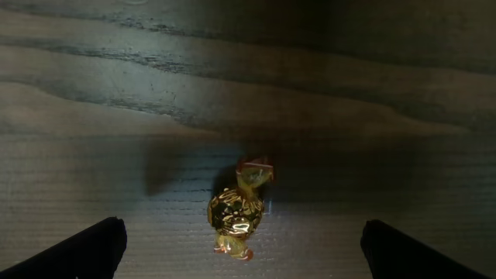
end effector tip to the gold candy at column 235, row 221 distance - 0.005m
